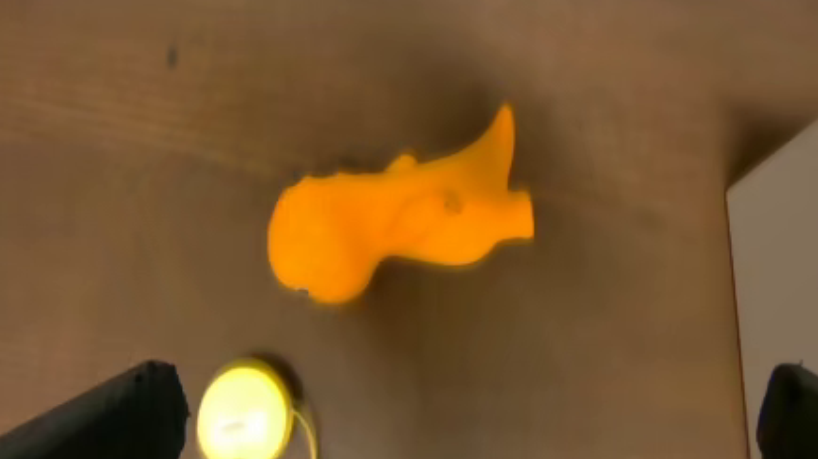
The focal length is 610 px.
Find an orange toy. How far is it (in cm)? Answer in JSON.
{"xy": [431, 213], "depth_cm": 30.3}
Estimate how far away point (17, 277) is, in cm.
33.6
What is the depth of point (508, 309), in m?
0.357
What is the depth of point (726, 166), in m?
0.411
